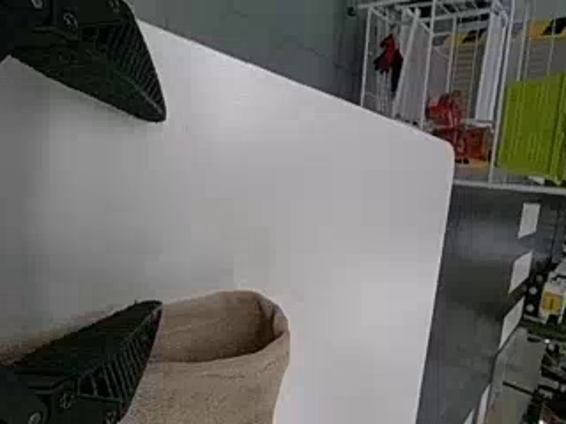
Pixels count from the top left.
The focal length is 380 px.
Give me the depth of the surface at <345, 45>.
160.0 centimetres

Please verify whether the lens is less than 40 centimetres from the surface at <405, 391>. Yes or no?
no

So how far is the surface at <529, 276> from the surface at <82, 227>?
871.0 centimetres

